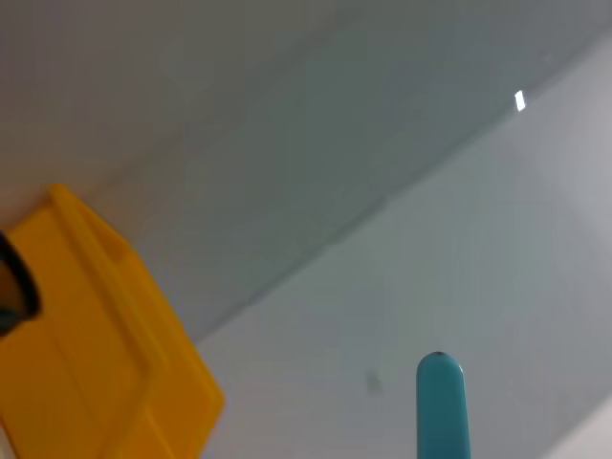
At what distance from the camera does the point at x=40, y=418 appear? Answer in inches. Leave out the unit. 15.5
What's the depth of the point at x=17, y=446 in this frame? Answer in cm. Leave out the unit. 39.2
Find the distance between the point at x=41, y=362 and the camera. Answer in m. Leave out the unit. 0.410
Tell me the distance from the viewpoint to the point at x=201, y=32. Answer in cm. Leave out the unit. 44.3
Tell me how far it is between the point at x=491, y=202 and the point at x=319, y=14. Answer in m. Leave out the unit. 0.477
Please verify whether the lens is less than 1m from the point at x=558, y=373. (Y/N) Y.
